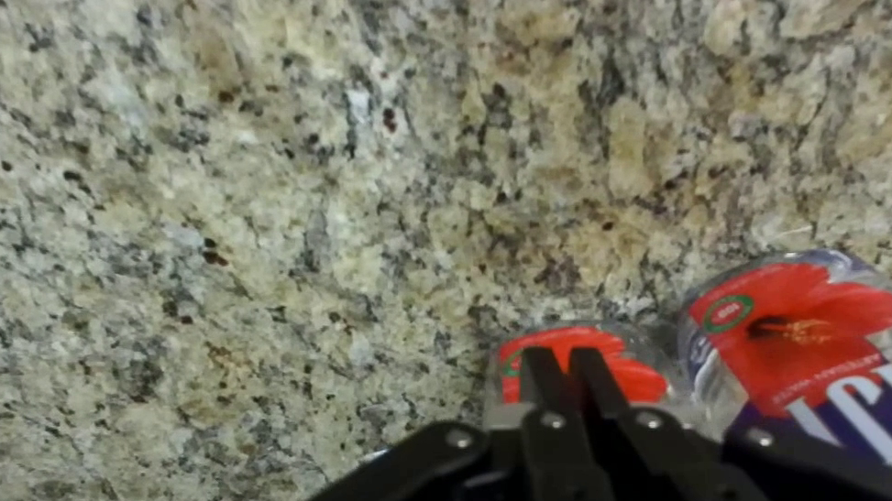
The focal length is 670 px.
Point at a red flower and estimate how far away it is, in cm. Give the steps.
Location: (790, 321)
Endpoints: (729, 368), (867, 286)
Size in pixels = √((867 − 729)² + (368 − 286)²) = 161 px
Actual size ≈ 4.3 cm
Depth = focal length × actual size / size in pixels = 670 × 4.3 / 161 = 17.9 cm
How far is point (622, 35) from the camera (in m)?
0.194
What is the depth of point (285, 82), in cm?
20.1
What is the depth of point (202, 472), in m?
0.272
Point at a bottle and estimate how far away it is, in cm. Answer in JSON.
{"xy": [819, 353], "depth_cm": 17.2}
